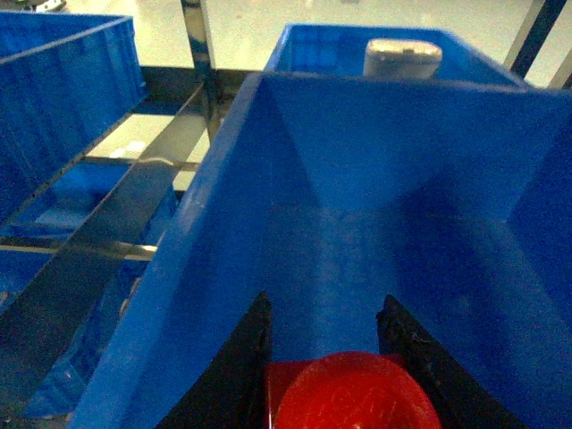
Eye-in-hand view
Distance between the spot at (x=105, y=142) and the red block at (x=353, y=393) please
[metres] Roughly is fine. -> 0.84 m
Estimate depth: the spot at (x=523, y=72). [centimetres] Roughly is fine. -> 72 cm
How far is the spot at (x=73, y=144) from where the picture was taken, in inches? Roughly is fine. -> 23 in
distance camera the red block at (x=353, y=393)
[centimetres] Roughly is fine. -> 6 cm
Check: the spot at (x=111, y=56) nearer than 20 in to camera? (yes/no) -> No
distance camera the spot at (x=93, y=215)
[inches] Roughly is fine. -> 15 in
